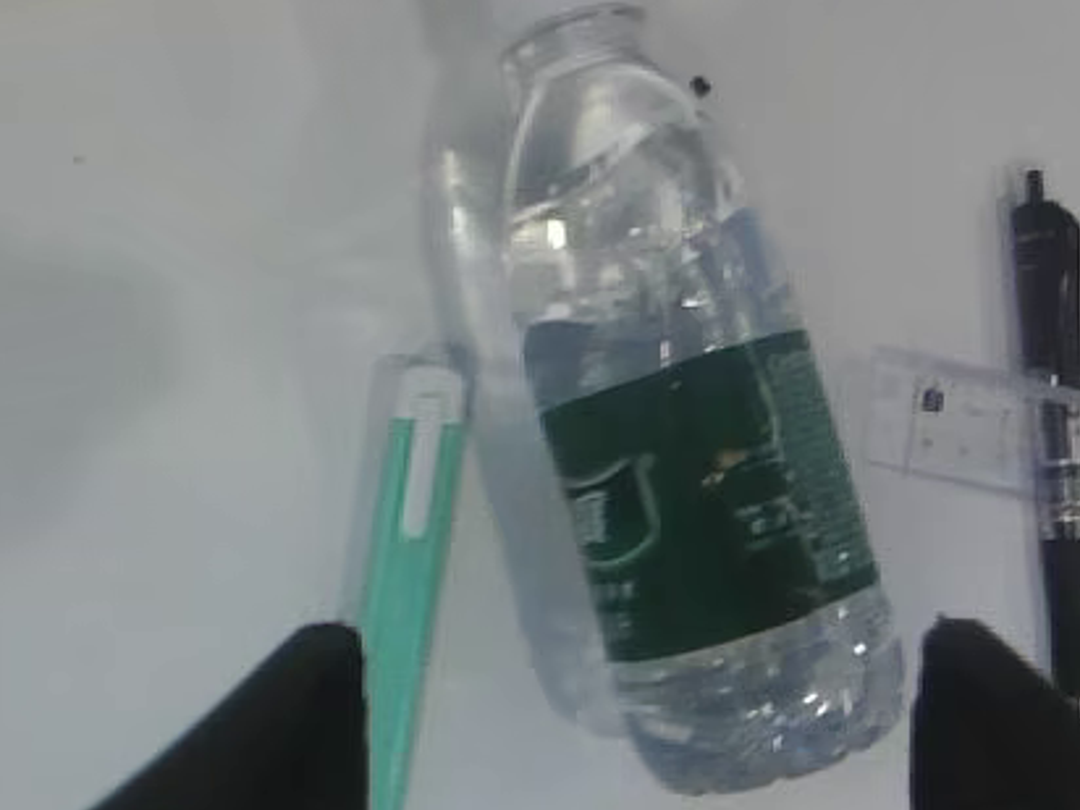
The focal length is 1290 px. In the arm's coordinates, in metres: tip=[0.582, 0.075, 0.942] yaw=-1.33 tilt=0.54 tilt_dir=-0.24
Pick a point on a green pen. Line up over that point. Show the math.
Green pen: pixel (428, 415)
Spot straight below the gripper: (427, 614)
Offset right in the image: about -0.002 m
Offset up in the image: about 0.043 m
Image right, in the arm's axes = (cos(yaw), sin(yaw)) = (cos(-1.33), sin(-1.33)) = (0.238, -0.971)
Image up, in the arm's axes = (-sin(yaw), cos(yaw)) = (0.971, 0.238)
Move = offset right * image right + offset up * image up = -0.002 * (0.238, -0.971) + 0.043 * (0.971, 0.238) = (0.041, 0.012) m
Goal = tip + move = (0.582, 0.075) + (0.041, 0.012) = (0.623, 0.087) m
Distance to move = sqrt(0.041^2 + 0.012^2) = 0.043 m
Lined up before moving (within 0.02 m)? 0.043 >= 0.02, so no
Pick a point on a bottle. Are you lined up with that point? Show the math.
Bottle: pixel (756, 654)
Spot straight below the gripper: (427, 614)
Offset right in the image: about 0.058 m
Offset up in the image: about -0.004 m
Image right, in the arm's axes = (cos(yaw), sin(yaw)) = (cos(-1.33), sin(-1.33)) = (0.238, -0.971)
Image up, in the arm's axes = (-sin(yaw), cos(yaw)) = (0.971, 0.238)
Move = offset right * image right + offset up * image up = 0.058 * (0.238, -0.971) + (-0.004) * (0.971, 0.238) = (0.010, -0.057) m
Goal = tip + move = (0.582, 0.075) + (0.010, -0.057) = (0.592, 0.018) m
Distance to move = sqrt(0.010^2 + (-0.057)^2) = 0.058 m
Lined up (within 0.02 m)? 0.058 >= 0.02, so no
